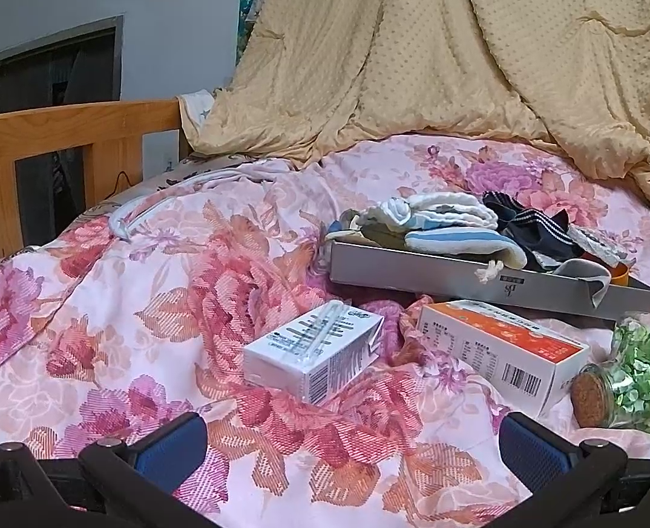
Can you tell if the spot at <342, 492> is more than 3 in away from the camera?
yes
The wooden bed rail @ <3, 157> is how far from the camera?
15.4 in
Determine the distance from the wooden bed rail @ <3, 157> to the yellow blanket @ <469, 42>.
35.3 in
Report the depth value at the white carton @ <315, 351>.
11.5 in
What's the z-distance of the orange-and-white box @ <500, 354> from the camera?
11.9 in
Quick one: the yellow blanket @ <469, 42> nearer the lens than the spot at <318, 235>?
no
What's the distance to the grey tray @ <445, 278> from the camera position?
15.4 in
